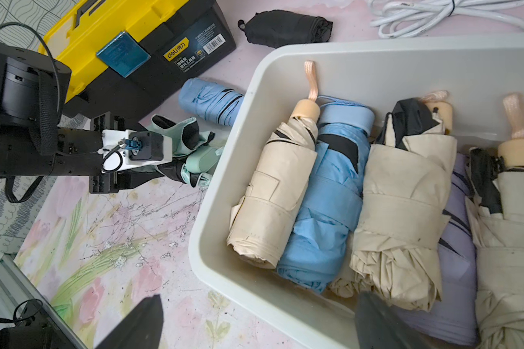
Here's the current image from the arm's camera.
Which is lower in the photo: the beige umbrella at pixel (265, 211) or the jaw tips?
the jaw tips
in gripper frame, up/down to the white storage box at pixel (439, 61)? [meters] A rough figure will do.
up by 0.07 m
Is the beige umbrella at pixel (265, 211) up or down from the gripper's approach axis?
down
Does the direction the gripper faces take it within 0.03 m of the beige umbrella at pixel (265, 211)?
no
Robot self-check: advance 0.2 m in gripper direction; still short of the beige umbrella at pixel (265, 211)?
no
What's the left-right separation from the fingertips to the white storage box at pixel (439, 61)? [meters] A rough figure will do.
right by 0.14 m
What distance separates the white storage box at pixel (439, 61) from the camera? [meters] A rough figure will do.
approx. 0.19 m
